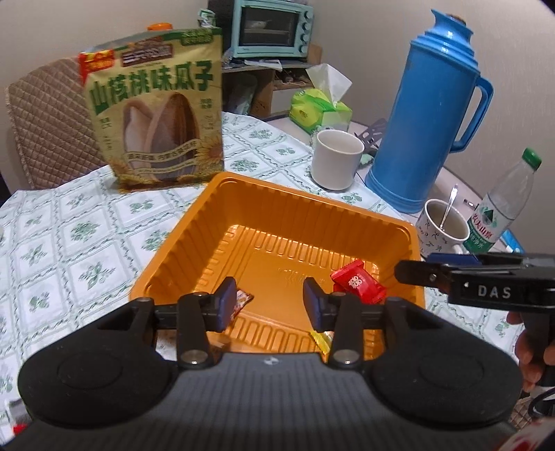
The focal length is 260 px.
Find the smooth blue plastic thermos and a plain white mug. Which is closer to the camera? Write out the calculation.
Smooth blue plastic thermos: at (430, 115), depth ~ 31.9 cm
Plain white mug: at (335, 158), depth ~ 39.6 cm
Comparison: 31.9 < 39.6
Closer: smooth blue plastic thermos
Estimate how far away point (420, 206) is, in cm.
42.9
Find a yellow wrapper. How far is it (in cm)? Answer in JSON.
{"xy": [321, 342], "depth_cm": 24.7}
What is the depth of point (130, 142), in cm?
32.4
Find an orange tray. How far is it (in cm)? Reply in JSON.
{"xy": [243, 194], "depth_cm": 34.0}
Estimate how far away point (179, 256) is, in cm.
25.3
